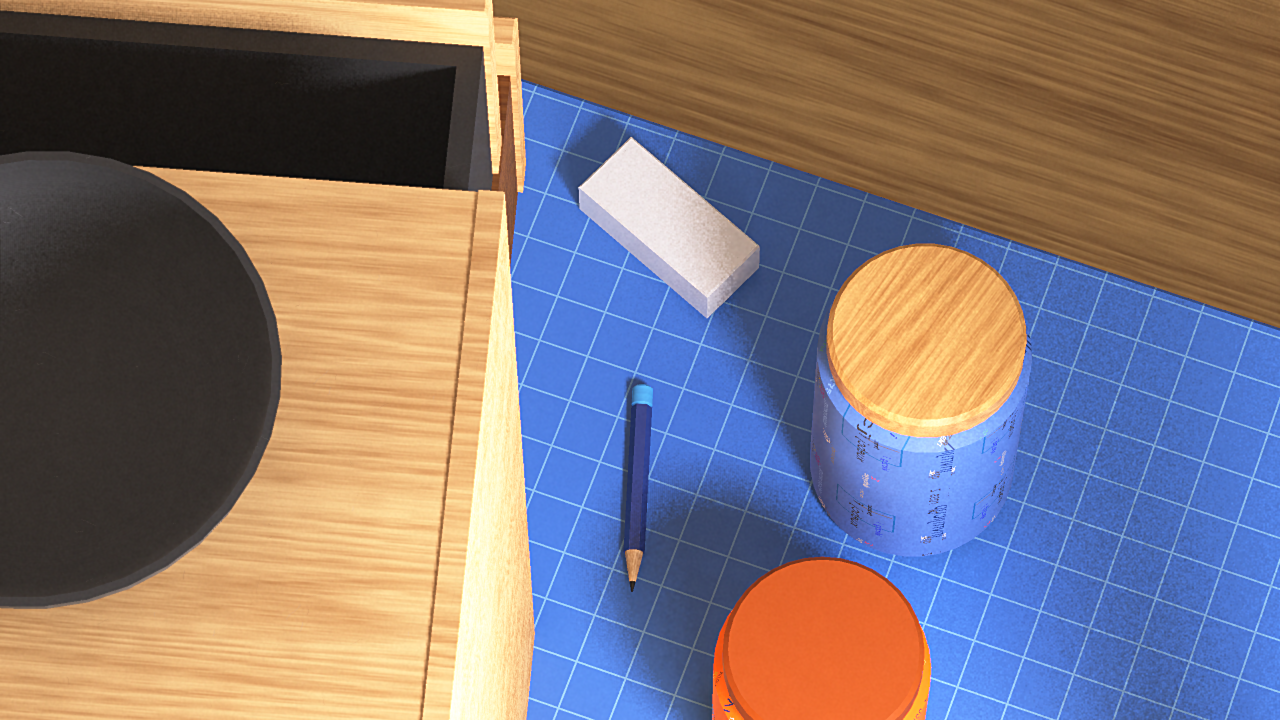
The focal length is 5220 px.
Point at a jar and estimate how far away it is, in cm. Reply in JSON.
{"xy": [919, 399], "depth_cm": 192.3}
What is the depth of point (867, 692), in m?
1.922
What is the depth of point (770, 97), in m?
2.944
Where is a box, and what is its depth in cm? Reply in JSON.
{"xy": [669, 227], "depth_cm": 207.4}
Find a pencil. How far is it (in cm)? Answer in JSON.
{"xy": [637, 479], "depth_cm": 204.8}
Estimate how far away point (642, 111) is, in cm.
294.1
